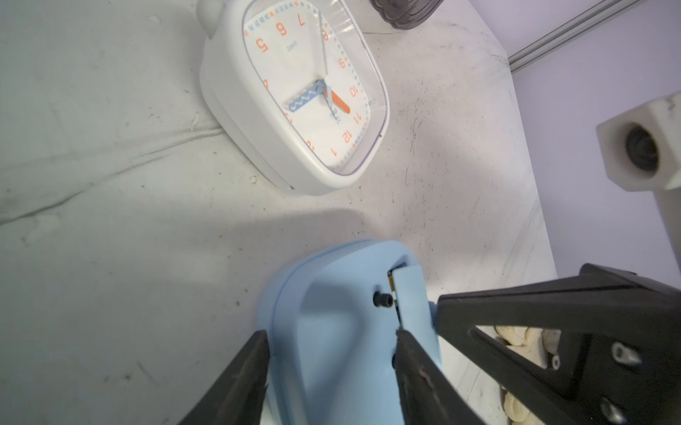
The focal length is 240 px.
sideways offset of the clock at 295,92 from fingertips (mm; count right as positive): -19
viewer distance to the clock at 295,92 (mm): 115
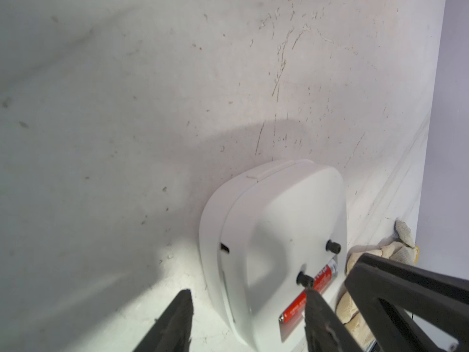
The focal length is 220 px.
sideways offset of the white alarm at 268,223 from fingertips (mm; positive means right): +7
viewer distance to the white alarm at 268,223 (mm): 93
